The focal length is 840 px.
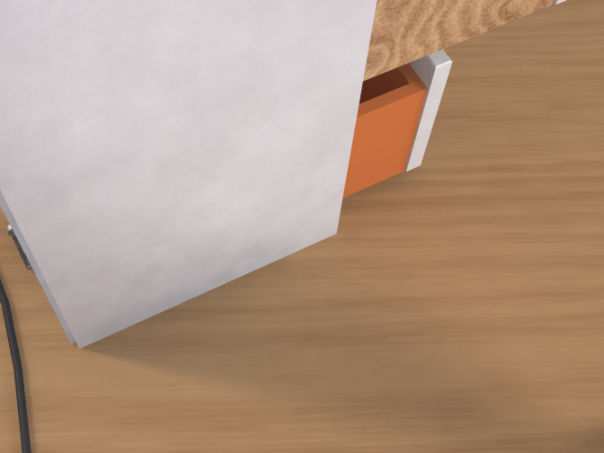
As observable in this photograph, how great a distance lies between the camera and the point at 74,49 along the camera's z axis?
0.32 m

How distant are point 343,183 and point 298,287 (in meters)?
0.08

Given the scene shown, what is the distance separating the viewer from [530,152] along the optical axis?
629mm

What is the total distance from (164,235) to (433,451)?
210mm

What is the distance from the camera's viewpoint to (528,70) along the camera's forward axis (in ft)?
2.19

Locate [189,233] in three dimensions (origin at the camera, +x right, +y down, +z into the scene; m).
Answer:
(-0.065, 0.004, 0.484)

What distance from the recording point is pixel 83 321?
508mm

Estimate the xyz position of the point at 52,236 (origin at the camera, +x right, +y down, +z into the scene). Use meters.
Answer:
(-0.125, 0.005, 0.418)

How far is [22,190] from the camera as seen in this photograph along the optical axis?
376mm

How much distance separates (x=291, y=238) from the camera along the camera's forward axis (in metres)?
0.56

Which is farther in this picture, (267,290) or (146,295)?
(267,290)

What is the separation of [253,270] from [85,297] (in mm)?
125

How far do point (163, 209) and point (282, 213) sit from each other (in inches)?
3.77

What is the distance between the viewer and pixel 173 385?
20.77 inches

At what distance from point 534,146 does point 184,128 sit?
326mm

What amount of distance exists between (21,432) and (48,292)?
3.81 inches

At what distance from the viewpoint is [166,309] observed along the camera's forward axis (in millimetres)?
552

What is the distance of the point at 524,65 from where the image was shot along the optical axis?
67.0cm

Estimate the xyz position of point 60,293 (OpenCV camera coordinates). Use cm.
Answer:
(-13.5, 3.8, 46.8)
